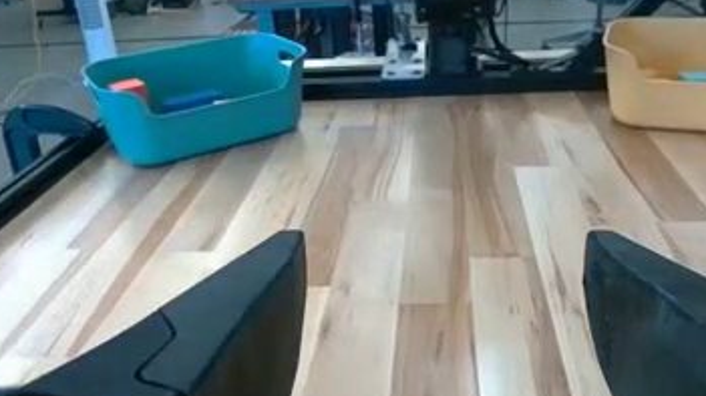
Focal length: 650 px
**Question:** Pixel (483, 131) is how far from the camera?
**Answer:** 63.1 centimetres

**Question:** Check whether the distance from the camera to pixel (141, 340) exceeds 9 centimetres. Reply YES or NO.
**Answer:** NO

**Question:** How far from the camera would you say pixel (550, 127) is?
**Answer:** 62.6 centimetres

**Question:** Tell which is farther away: pixel (588, 185) or pixel (425, 11).
**Answer:** pixel (425, 11)

**Question:** Find the distance between pixel (634, 284) and the camera.
**Answer:** 8.7 centimetres

**Question:** At what distance from the camera does pixel (634, 252) appear?
**Answer:** 9.4 centimetres

